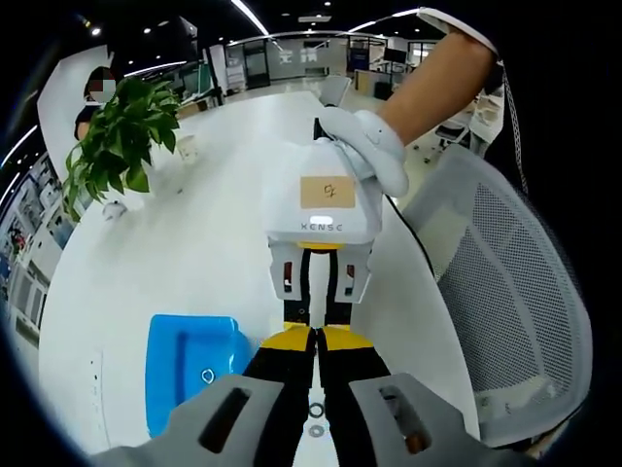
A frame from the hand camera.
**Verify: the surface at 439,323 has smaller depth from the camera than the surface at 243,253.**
yes

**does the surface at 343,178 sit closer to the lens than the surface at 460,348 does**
yes

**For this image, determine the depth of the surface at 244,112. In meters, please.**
The camera is separated from the surface at 244,112 by 0.913 meters.

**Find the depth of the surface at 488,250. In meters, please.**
The camera sees the surface at 488,250 at a depth of 0.214 meters.

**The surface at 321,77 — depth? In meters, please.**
The surface at 321,77 has a depth from the camera of 4.701 meters.

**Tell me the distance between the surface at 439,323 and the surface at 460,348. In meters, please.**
The segment joining the surface at 439,323 and the surface at 460,348 has a length of 0.049 meters.

